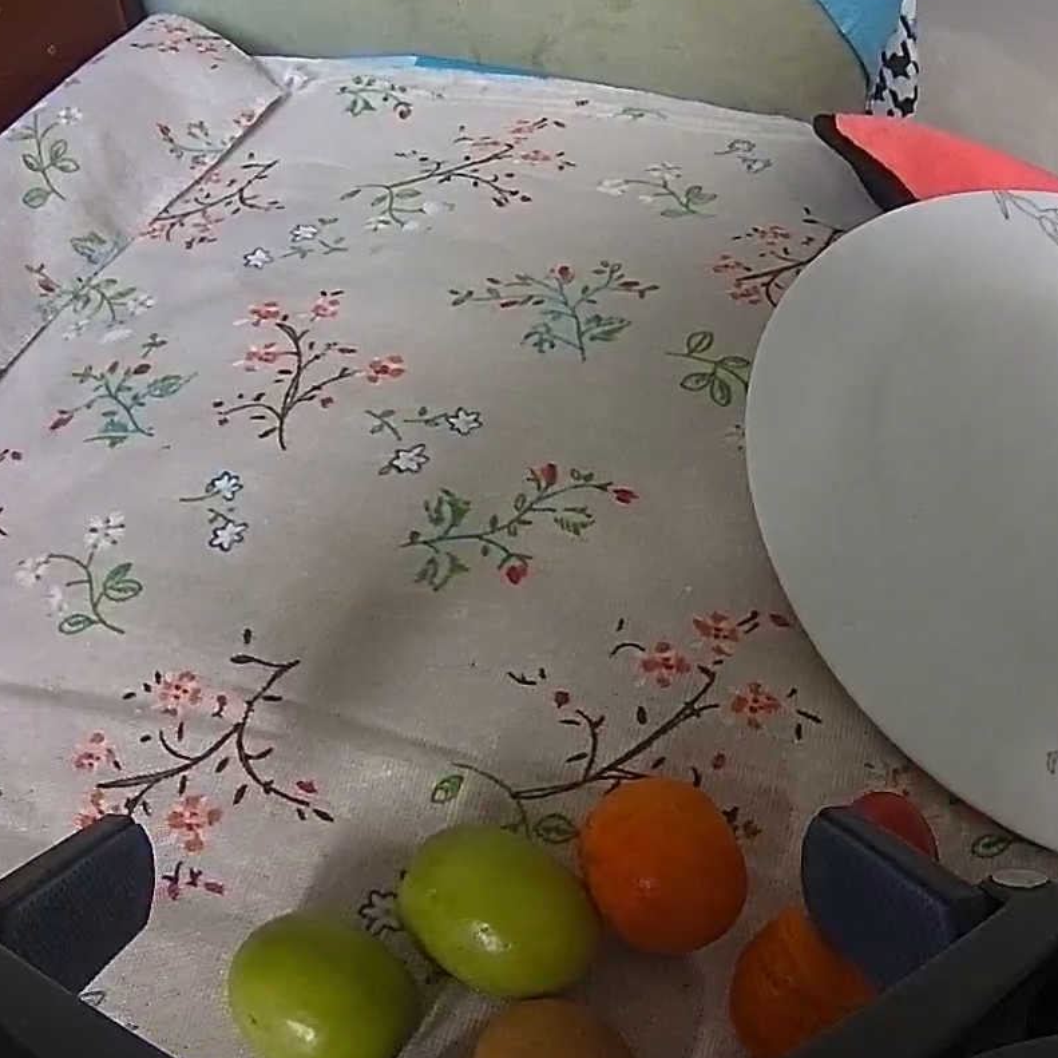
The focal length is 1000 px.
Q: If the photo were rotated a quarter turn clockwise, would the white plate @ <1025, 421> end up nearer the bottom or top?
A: bottom
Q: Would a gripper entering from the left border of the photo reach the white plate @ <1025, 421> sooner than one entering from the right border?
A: no
